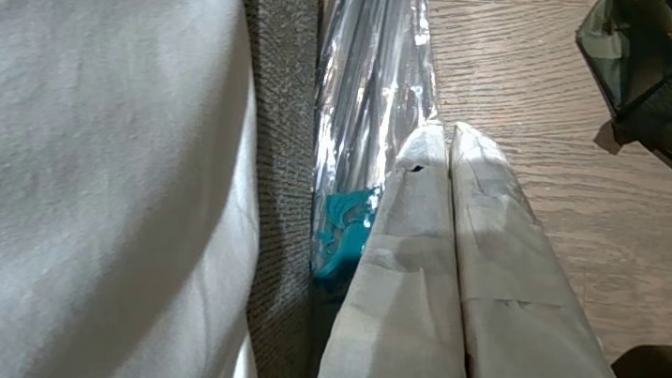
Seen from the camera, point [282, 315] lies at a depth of 36 cm.
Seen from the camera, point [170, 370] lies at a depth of 19 cm.
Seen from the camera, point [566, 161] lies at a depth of 58 cm.
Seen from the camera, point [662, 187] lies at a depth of 57 cm.
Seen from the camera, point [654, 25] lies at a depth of 48 cm.
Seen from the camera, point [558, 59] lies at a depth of 58 cm.
